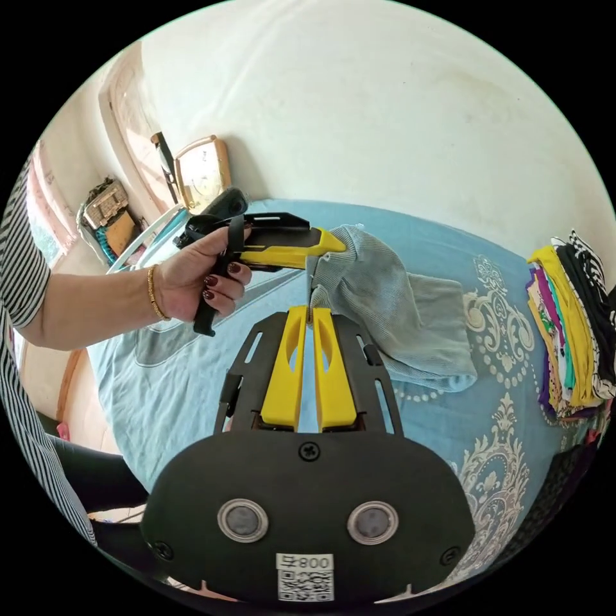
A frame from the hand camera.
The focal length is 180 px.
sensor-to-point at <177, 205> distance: 0.749 m
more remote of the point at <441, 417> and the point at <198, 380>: The point at <198, 380>
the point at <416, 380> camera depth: 0.237 m
